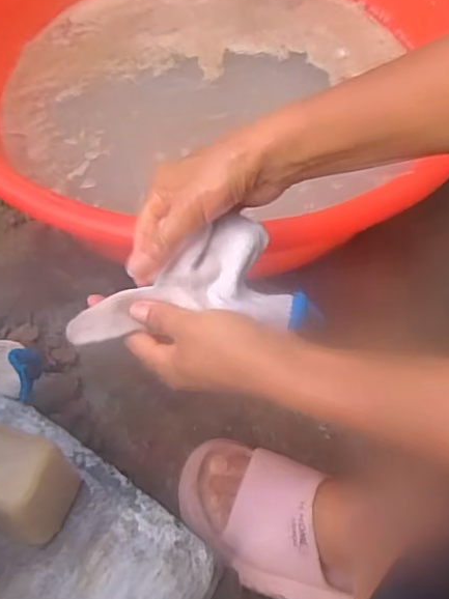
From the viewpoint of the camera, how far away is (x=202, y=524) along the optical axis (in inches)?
18.80

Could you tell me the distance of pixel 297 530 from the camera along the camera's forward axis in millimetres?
457

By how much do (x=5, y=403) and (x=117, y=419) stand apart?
0.387ft

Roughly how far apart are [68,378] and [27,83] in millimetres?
421

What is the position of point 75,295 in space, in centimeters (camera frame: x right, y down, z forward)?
(-17.1, -0.4, 66.7)

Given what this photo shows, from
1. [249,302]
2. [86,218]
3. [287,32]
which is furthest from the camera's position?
[287,32]

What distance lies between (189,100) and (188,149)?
0.292 ft

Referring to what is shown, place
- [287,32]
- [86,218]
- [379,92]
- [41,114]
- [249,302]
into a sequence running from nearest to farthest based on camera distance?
[379,92] → [249,302] → [86,218] → [41,114] → [287,32]

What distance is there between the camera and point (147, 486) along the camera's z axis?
1.692 feet

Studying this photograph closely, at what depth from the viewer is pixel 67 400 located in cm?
55.1

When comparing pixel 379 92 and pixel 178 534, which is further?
pixel 178 534

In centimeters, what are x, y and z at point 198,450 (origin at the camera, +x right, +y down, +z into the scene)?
(-2.3, 13.7, 52.4)

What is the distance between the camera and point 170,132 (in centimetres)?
70.8

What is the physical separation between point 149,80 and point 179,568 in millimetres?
597

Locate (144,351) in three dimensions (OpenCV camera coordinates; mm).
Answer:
(-52, 34, 376)

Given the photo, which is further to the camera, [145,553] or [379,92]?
[145,553]

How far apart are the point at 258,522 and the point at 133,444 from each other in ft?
0.464

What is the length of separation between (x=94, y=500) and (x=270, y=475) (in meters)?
0.146

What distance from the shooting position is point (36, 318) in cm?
63.0

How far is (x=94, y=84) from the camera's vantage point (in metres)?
0.762

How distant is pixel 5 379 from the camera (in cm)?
46.2

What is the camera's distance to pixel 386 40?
0.803 m

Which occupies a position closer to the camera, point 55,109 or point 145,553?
point 145,553
